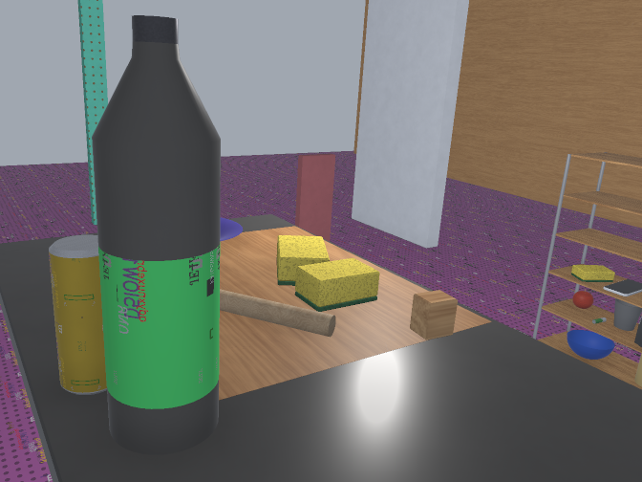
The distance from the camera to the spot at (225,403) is 49 cm.
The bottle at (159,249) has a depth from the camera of 37 cm.
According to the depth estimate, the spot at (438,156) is 287 cm from the camera.
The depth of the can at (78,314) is 46 cm.
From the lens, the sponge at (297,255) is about 76 cm away.
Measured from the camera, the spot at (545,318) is 222 cm away.
